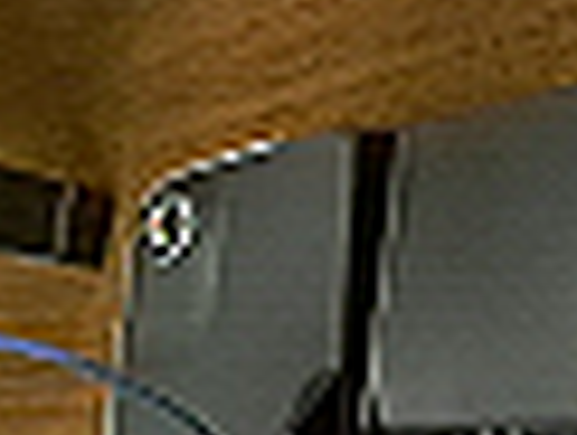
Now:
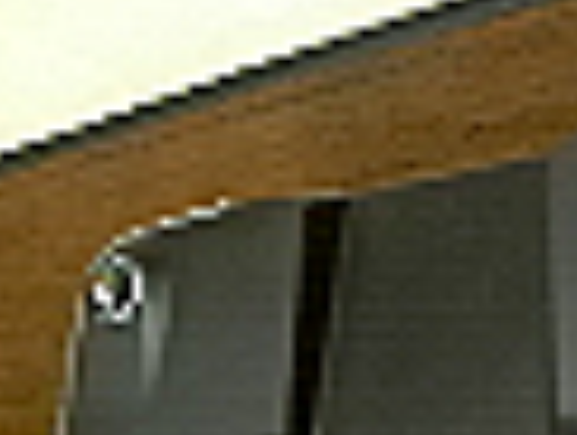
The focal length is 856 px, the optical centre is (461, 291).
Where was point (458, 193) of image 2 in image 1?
[512, 120]
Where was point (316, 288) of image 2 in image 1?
[369, 220]
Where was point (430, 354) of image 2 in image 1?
[485, 284]
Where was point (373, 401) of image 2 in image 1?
[429, 332]
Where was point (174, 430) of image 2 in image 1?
[233, 363]
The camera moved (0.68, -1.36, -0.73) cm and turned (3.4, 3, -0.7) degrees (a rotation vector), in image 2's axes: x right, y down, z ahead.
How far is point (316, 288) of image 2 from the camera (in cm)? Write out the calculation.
Match in image 1: (369, 220)
Lens distortion: small
Corrected for the turn = (369, 220) rotated by (-3.4, -3, 0.7) degrees = (324, 269)
Disparity in y = 269 − 288 = -19 px
Pixels from centre = 269 − 291 = -22 px
Depth = (focal length × move down − pixels from centre × move ahead) ÷ disparity = (856 × (-1.36) − (-22) × (-0.73)) ÷ (-19) = (-1164.16 − 16.06) ÷ (-19) = -1180.22 ÷ (-19) = 62.1 cm
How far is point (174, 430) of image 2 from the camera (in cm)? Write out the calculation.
Match in image 1: (233, 363)
Lens distortion: small
Corrected for the turn = (233, 363) rotated by (-3.4, -3, 0.7) degrees = (181, 413)
Disparity in y = 413 − 430 = -17 px
Pixels from centre = 413 − 291 = 122 px
Depth = (focal length × move down − pixels from centre × move ahead) ÷ disparity = (856 × (-1.36) − 122 × (-0.73)) ÷ (-17) = (-1164.16 − (-89.06)) ÷ (-17) = -1075.1 ÷ (-17) = 63.2 cm
